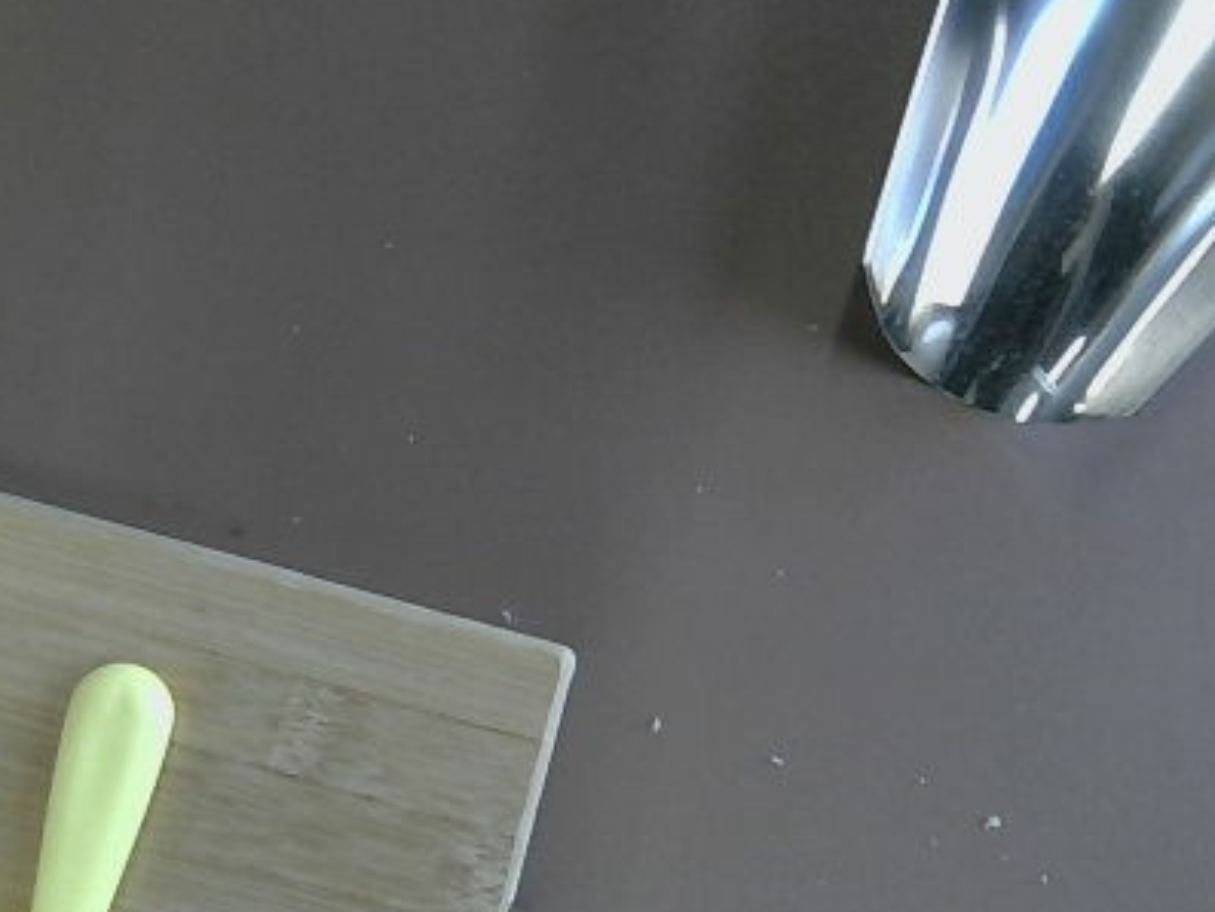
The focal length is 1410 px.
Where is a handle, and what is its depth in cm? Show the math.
Pixel: (105, 760)
Edge pixels: (40, 855), (120, 875)
Apparent size = sqrt((120 - 40)^2 + (875 - 855)^2) = 82 px
True size: about 1.8 cm
Depth = focal length * true size / apparent size = 1410 * 1.8 / 82 = 31.0 cm
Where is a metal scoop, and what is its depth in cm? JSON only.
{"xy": [1173, 41], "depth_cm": 29.7}
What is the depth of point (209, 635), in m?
0.315
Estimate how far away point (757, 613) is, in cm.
32.8
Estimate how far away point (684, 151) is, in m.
0.322
